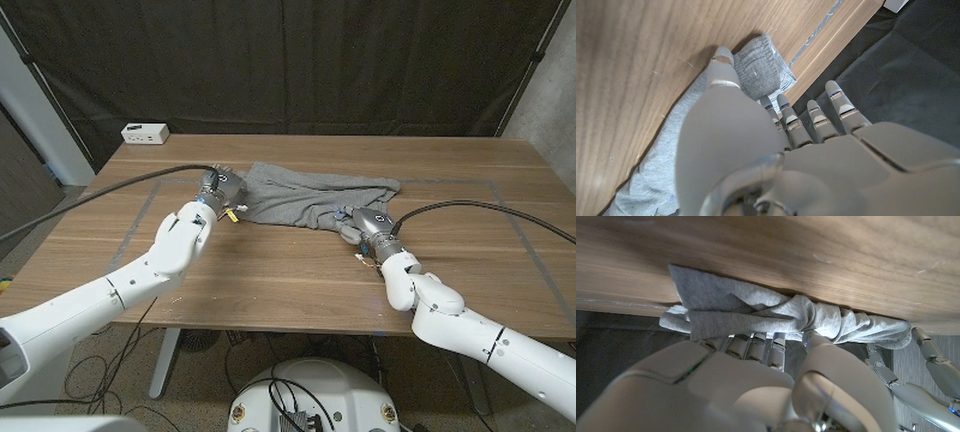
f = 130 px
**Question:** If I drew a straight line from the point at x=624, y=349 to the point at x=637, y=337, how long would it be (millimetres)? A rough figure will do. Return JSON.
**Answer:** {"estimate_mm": 48}

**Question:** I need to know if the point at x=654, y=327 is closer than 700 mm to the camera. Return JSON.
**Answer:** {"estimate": true}

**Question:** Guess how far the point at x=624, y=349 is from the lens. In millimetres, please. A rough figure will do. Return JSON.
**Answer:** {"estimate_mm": 448}

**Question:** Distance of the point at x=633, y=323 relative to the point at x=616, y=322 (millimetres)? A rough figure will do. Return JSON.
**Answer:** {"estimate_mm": 45}

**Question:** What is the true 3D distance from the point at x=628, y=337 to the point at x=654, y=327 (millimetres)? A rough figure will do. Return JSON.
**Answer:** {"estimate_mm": 78}

